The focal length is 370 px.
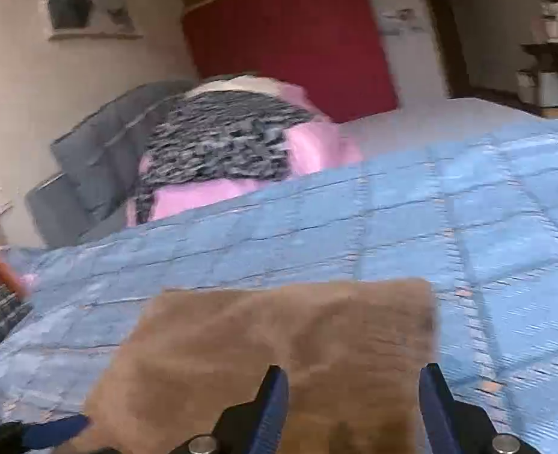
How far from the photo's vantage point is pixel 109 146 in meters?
1.603

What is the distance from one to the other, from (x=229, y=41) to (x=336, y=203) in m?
3.451

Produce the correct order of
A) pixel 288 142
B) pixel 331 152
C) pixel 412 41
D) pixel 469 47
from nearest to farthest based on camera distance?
pixel 288 142, pixel 331 152, pixel 412 41, pixel 469 47

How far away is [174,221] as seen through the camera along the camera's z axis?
2.799 ft

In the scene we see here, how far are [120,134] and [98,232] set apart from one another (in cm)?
54.7

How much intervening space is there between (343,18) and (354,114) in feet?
3.274

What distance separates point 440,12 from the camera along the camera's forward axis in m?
4.681

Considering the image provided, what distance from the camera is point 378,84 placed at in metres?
3.320

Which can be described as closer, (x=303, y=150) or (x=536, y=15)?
(x=303, y=150)

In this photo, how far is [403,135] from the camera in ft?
5.981

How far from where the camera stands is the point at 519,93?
3.197 meters

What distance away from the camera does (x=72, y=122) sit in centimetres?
174.6

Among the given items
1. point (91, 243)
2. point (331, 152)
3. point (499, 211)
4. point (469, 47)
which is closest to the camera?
point (499, 211)

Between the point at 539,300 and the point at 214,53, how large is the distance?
3898 mm

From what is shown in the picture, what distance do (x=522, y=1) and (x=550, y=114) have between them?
52.80 inches

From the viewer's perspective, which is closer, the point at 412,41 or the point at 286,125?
the point at 286,125

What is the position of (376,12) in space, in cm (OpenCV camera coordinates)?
(90.8, -233.9, 338.6)

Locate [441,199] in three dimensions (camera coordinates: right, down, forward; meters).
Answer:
(0.253, -0.048, 0.541)

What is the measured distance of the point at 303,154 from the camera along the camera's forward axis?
1167 mm

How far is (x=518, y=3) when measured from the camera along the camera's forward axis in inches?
110.18

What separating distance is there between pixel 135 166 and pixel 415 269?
5.599 ft

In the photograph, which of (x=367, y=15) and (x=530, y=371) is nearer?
(x=530, y=371)

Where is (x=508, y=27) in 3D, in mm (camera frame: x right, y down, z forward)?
(2418, -2407, 3168)
